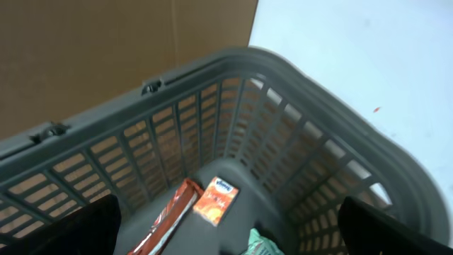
The orange snack packet at pixel (211, 206) lies to the gripper's left.
With respect to the gripper tips, the lateral displacement of the basket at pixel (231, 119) is 0.6cm right.
To be level with the basket, the gripper must still advance 28.1cm.
